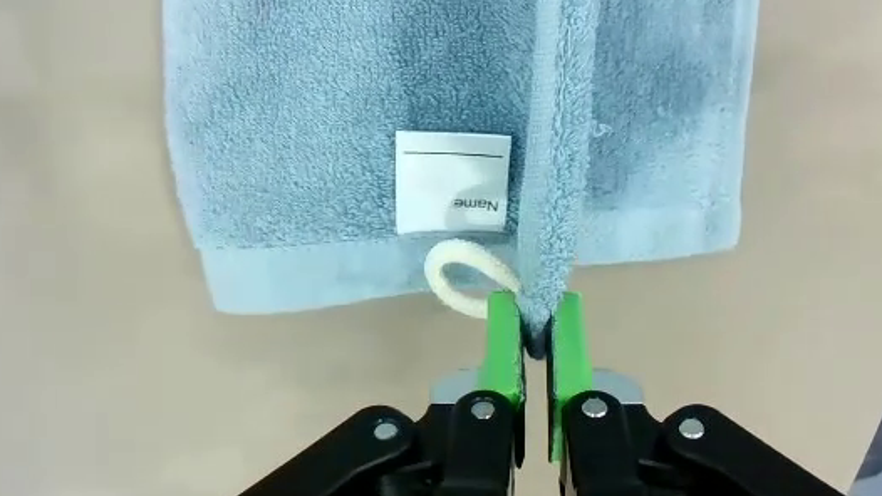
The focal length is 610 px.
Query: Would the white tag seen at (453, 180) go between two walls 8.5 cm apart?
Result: Yes.
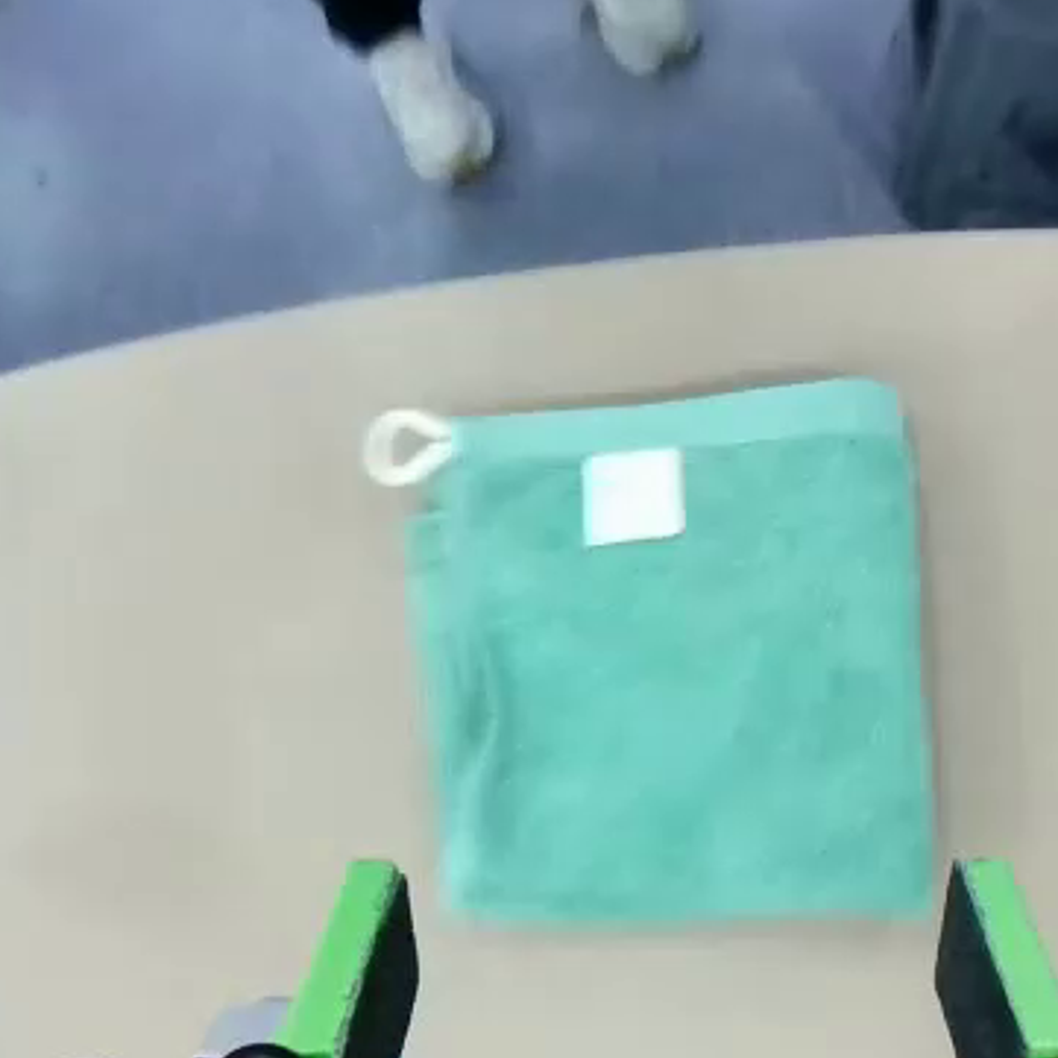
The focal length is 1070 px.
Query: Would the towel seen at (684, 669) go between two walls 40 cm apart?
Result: Yes.
